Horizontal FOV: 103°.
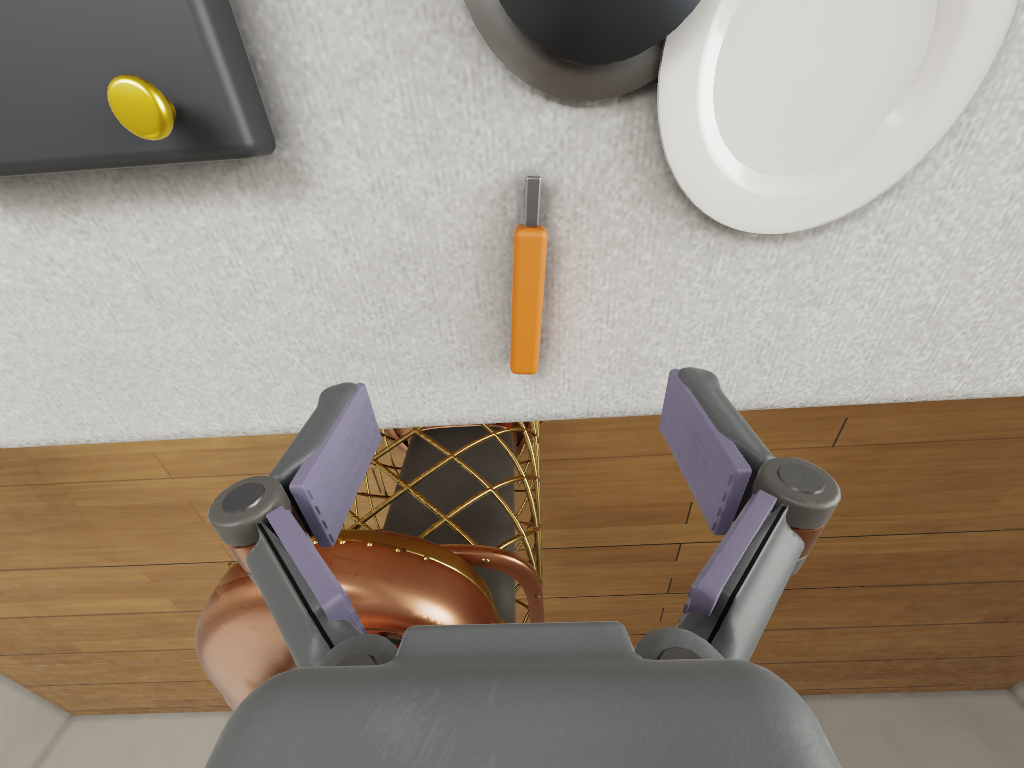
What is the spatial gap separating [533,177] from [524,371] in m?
0.134

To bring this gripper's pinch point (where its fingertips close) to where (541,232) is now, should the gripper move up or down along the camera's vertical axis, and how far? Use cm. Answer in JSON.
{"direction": "up", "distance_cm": 10.4}

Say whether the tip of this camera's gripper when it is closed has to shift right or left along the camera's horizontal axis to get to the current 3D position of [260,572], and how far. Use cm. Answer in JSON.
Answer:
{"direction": "left", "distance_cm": 5.4}

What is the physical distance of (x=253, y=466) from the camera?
147.6 cm

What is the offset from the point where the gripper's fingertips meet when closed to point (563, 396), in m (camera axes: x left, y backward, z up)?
(-0.043, -0.218, -0.004)

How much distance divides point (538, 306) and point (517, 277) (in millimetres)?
26

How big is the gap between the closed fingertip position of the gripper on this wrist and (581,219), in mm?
187

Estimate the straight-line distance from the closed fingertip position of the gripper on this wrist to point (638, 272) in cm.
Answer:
20.2

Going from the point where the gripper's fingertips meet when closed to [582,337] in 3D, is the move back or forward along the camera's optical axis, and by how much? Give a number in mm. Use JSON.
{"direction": "forward", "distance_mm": 187}

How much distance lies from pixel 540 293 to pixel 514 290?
1.8cm

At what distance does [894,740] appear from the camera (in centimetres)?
238.7

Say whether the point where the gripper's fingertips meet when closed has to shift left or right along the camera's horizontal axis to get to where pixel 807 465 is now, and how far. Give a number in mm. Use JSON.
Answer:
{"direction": "right", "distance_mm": 64}

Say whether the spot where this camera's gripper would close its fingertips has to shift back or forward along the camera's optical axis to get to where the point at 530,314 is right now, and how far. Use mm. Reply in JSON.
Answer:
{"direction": "forward", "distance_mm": 152}

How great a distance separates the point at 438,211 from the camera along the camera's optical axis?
271 millimetres

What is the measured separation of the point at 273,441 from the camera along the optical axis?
55.54 inches

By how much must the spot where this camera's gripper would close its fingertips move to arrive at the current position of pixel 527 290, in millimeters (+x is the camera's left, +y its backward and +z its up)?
(-9, -142, 71)

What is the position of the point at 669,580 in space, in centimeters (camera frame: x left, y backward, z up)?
(-73.1, -188.2, -91.1)

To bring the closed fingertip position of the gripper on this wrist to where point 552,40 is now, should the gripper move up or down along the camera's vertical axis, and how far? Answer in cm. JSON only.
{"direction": "up", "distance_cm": 17.8}

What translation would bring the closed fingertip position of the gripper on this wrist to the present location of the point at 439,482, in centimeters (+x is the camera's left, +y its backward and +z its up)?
(16.5, -77.7, -21.5)

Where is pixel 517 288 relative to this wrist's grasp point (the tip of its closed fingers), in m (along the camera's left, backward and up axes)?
(-0.002, -0.142, 0.072)
